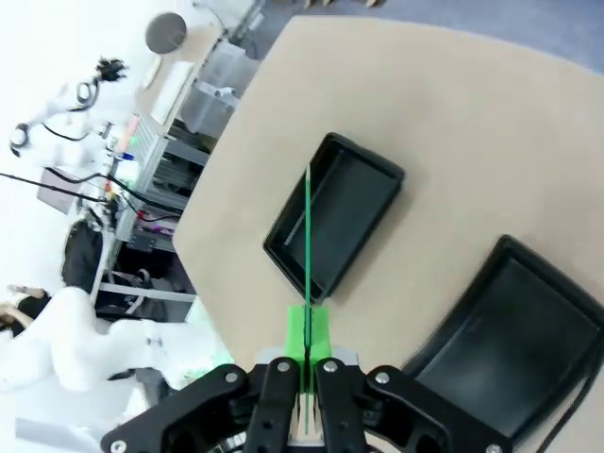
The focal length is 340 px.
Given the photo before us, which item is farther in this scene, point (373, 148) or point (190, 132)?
point (190, 132)

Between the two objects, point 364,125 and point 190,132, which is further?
point 190,132

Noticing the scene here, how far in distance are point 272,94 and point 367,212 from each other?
34.5cm

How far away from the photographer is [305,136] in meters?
0.52

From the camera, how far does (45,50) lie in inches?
74.52

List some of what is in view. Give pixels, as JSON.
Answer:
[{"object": "BCB", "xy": [308, 241]}]

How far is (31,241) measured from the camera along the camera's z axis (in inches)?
90.06

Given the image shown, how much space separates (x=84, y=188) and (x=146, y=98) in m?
0.89

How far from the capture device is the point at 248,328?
0.51 m

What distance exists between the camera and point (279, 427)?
0.257ft

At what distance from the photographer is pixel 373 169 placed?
0.41 metres

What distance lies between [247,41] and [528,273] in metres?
3.16

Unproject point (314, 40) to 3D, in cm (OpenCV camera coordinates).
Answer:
(2.4, -36.7, 55.9)

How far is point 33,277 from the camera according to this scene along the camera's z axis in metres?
2.41

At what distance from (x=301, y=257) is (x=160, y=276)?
8.660 ft

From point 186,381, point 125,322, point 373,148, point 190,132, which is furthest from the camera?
point 190,132

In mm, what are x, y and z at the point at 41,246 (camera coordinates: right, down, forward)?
(-2302, 96, 2361)

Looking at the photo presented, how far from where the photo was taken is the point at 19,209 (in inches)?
84.46
